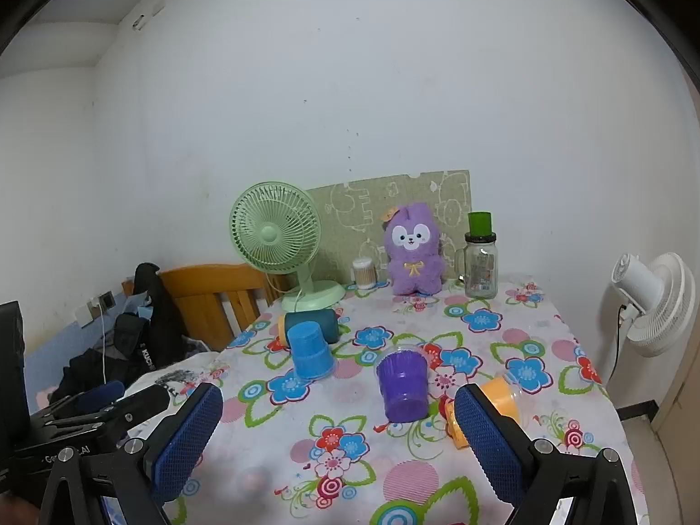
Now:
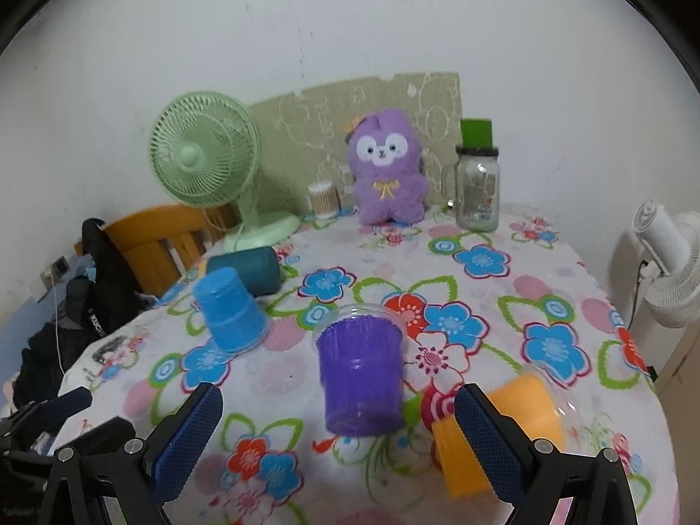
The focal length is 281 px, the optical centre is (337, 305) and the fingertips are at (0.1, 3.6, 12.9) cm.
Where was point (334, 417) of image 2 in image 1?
[389, 408]
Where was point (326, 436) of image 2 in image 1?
[382, 423]
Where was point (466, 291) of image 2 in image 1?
[469, 341]
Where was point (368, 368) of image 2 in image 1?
[410, 378]
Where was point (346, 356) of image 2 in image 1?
[397, 371]
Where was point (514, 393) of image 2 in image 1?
[489, 387]
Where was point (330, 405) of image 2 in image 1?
[387, 400]
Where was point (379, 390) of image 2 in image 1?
[416, 392]
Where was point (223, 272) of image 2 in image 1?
[310, 324]
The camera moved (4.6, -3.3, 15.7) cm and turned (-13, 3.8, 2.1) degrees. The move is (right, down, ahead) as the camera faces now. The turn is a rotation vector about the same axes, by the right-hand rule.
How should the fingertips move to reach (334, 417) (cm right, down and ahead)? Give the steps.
Same point in image 1: (389, 408)
Lens distortion: small
Without the rotation = (389, 408) rotated by (13, -3.8, -2.1) degrees = (370, 338)
Parallax in y = 338 - 417 = -79 px
Pixels from centre = 338 - 305 = 33 px
Depth = (focal length × move down - pixels from centre × move ahead) / parallax = (281 × (-3.3) - 33 × 15.7) / (-79) = (-927.3 - 518.1) / (-79) = -1445.4 / (-79) = 18.3 cm
Right of the camera ≈ -0.2 cm
Down from the camera ≈ 7.7 cm
Offset = (right, down, depth) - fingertips = (-0.2, 7.7, 18.3) - (0.1, 3.6, 12.9) = (-0.3, 4.1, 5.4) cm
If I closed now, would that point be between the fingertips? no
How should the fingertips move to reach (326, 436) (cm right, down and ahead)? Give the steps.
Same point in image 1: (382, 423)
Lens distortion: small
Without the rotation = (382, 423) rotated by (13, -3.8, -2.1) degrees = (364, 352)
Parallax in y = 352 - 436 = -84 px
Pixels from centre = 352 - 305 = 47 px
Depth = (focal length × move down - pixels from centre × move ahead) / parallax = (281 × (-3.3) - 47 × 15.7) / (-84) = (-927.3 - 737.9) / (-84) = -1665.2 / (-84) = 19.8 cm
Right of the camera ≈ -0.9 cm
Down from the camera ≈ 10.0 cm
Offset = (right, down, depth) - fingertips = (-0.9, 10.0, 19.8) - (0.1, 3.6, 12.9) = (-1.0, 6.4, 6.9) cm
If I closed now, would that point be between the fingertips? no
